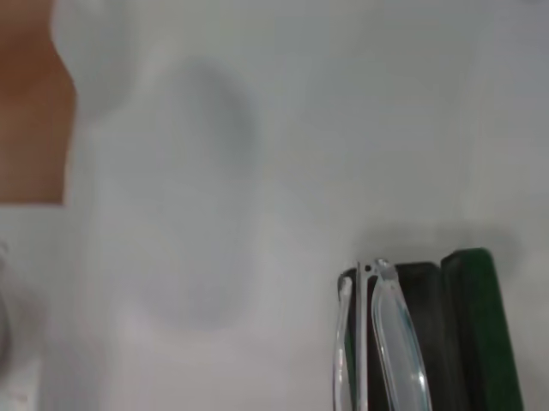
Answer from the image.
**What's the range from the camera to the point at x=63, y=78?
1) 340 mm
2) 572 mm**
1) 340 mm

**The point at x=306, y=233 is less than 100 mm from camera, true?
1) Yes
2) No**
2) No

**Can you tell how far the point at x=105, y=228 is from the camera?
1) 908 mm
2) 322 mm
3) 540 mm
4) 191 mm**
2) 322 mm

**I'd like the distance from the camera to the point at x=529, y=315.
1) 102 mm
2) 190 mm
3) 352 mm
4) 55 mm**
3) 352 mm

**I want to know how far the point at x=278, y=168 is from the camera.
1) 527 mm
2) 227 mm
3) 346 mm**
3) 346 mm

**I'd like the distance from the camera to the point at x=317, y=280.
1) 331 mm
2) 106 mm
3) 187 mm
4) 60 mm**
1) 331 mm

**Please tell me the depth of the point at x=328, y=267 as seen from the camera.
1) 334 mm
2) 715 mm**
1) 334 mm

